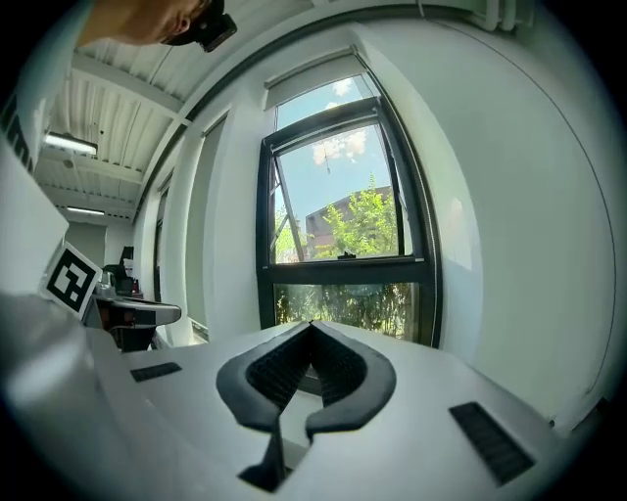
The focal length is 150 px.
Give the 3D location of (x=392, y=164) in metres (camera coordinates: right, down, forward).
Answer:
(0.422, -0.438, 0.663)

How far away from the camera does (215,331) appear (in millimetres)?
473

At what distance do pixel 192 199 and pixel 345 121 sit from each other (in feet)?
4.448

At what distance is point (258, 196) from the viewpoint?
0.764m

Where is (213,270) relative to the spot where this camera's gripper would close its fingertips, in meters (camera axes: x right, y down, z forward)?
(-0.364, 0.031, 0.390)

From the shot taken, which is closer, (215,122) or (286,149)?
(286,149)

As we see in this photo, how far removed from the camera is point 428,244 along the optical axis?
43.1 cm

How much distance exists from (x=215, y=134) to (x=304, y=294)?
165.0 centimetres

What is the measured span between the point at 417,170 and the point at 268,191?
2.383ft

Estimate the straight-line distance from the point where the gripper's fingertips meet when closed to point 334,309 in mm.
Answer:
620

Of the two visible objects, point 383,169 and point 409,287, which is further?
point 383,169

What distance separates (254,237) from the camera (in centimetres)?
72.7

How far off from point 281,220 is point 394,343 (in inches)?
36.25

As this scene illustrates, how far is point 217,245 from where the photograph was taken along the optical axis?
1.711ft

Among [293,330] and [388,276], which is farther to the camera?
[388,276]

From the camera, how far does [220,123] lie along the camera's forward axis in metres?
1.064

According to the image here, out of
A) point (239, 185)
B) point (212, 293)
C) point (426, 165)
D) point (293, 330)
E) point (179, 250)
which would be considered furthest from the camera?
point (179, 250)

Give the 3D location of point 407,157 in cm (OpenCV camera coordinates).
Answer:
(37.9, -36.4, 47.7)

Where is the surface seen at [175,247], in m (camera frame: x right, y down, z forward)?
(-1.170, -0.010, 1.017)

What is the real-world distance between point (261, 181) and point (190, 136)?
4.323 ft

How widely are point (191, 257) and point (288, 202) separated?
2.933 ft

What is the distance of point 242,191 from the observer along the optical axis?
665mm

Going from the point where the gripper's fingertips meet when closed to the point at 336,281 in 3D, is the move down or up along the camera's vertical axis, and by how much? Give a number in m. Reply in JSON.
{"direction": "down", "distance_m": 0.082}

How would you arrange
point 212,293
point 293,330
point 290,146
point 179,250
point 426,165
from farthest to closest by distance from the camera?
point 179,250, point 290,146, point 212,293, point 426,165, point 293,330

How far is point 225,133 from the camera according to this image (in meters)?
0.594

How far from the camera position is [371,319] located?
0.596 m

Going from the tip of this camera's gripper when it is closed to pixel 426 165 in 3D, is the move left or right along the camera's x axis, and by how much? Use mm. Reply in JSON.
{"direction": "right", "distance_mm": 400}
